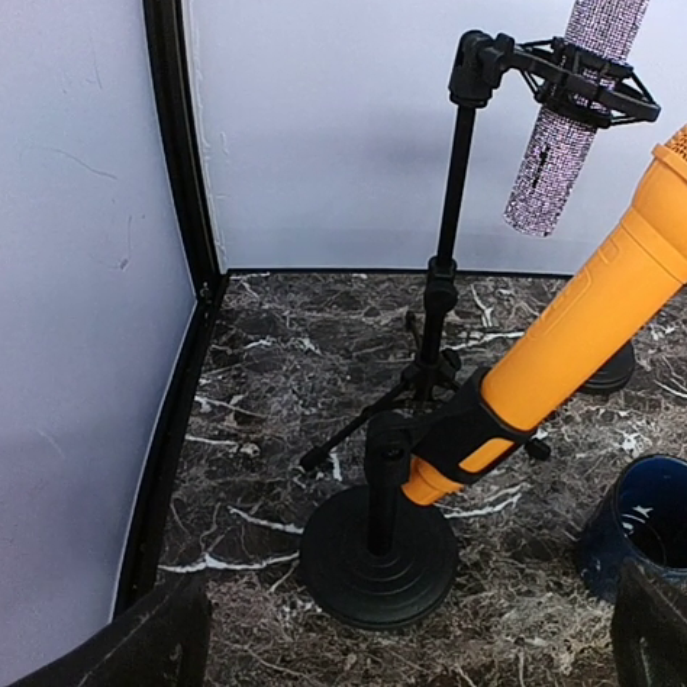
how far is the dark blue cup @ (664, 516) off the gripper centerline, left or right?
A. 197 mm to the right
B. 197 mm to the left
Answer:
A
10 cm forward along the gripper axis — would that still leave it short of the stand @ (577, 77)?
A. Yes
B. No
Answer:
A
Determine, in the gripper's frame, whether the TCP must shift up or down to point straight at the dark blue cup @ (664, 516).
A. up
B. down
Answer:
B
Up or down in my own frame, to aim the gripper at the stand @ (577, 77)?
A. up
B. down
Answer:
A
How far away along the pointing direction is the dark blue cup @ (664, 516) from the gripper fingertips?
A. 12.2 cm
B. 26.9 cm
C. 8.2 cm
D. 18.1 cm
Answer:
D
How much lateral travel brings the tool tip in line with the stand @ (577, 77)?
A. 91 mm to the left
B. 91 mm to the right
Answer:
B
